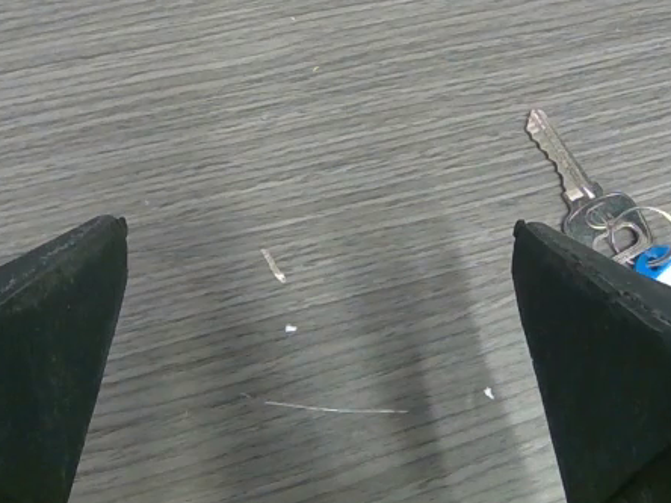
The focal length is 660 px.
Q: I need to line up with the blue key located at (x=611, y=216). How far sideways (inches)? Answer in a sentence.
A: Seen from the wrist camera, the blue key located at (x=611, y=216) is offset from the fingertips by 3.4 inches right.
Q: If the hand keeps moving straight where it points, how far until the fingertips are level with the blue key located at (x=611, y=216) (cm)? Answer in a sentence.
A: Counting only the direction the gripper points, the blue key located at (x=611, y=216) is ahead of the jaw tips by 2.8 centimeters.
